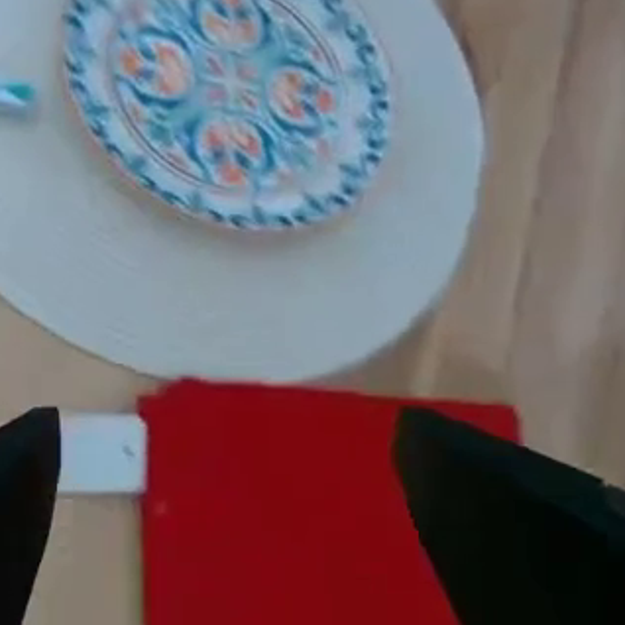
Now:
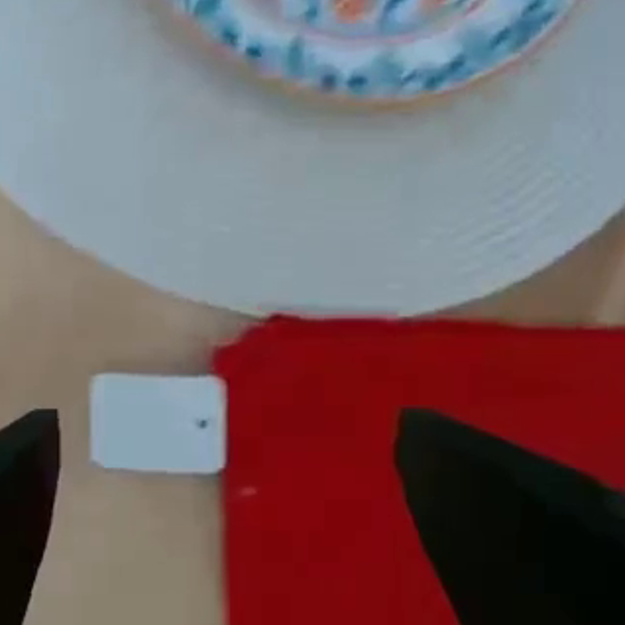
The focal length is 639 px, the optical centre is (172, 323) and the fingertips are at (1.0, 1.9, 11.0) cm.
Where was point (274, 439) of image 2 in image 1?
[183, 467]
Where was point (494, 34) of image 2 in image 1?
[327, 198]
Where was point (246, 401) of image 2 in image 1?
[163, 437]
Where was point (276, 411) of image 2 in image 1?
[185, 445]
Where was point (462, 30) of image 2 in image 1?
[307, 195]
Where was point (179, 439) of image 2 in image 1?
[111, 463]
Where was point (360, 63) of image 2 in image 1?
[241, 209]
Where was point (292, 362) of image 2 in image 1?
[200, 408]
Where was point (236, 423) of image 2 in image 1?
[155, 454]
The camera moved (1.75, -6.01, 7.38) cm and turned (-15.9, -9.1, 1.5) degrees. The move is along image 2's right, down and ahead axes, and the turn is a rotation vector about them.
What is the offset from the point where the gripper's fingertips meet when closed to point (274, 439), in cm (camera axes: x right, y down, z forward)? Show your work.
In image 1: (183, 467)
Lens distortion: small
Corrected for the turn = (183, 467) rotated by (15.9, 9.1, -1.5) degrees = (286, 286)
Shift in y = 286 − 439 = -153 px
Pixels from centre = 286 − 323 = -37 px
Depth = (focal length × move down − pixels from centre × move ahead) / shift = (639 × (-6.01) − (-37) × 7.38) / (-153) = (-3840.39 − (-273.06)) / (-153) = -3567.33 / (-153) = 23.3 cm
Right of the camera = (x − centre x) × depth / focal length = (274 − 172) × 23.3 / 639 = 3.7 cm
Down from the camera = (y − centre y) × depth / focal length = (439 − 323) × 23.3 / 639 = 4.2 cm
Offset = (right, down, depth) − fingertips = (3.7, 4.2, 23.3) − (1.0, 1.9, 11.0) = (2.7, 2.3, 12.3) cm
Is that point where the fingertips would close? no
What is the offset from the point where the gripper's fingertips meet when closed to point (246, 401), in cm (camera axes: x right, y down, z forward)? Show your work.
In image 1: (163, 437)
Lens distortion: small
Corrected for the turn = (163, 437) rotated by (15.9, 9.1, -1.5) degrees = (266, 257)
Shift in y = 257 − 401 = -144 px
Pixels from centre = 257 − 323 = -66 px
Depth = (focal length × move down − pixels from centre × move ahead) / shift = (639 × (-6.01) − (-66) × 7.38) / (-144) = (-3840.39 − (-487.08)) / (-144) = -3353.31 / (-144) = 23.3 cm
Right of the camera = (x − centre x) × depth / focal length = (246 − 172) × 23.3 / 639 = 2.7 cm
Down from the camera = (y − centre y) × depth / focal length = (401 − 323) × 23.3 / 639 = 2.8 cm
Offset = (right, down, depth) − fingertips = (2.7, 2.8, 23.3) − (1.0, 1.9, 11.0) = (1.7, 0.9, 12.3) cm
Is that point where the fingertips would close? no
